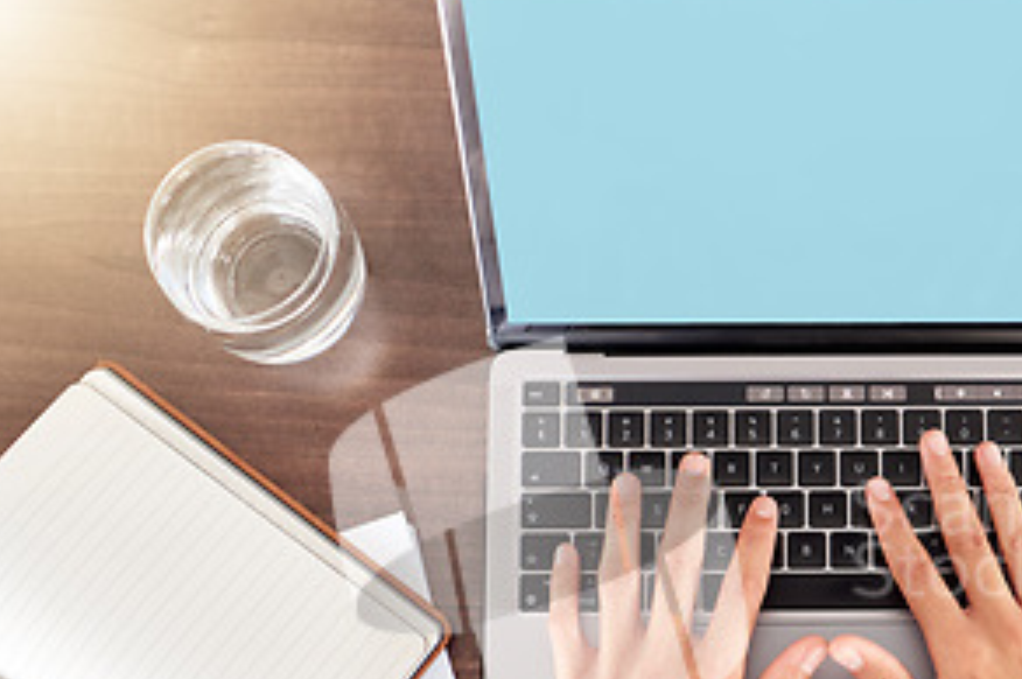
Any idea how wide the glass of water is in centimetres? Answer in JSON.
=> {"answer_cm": 8.4}
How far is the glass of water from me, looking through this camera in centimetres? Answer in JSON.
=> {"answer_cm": 85.2}
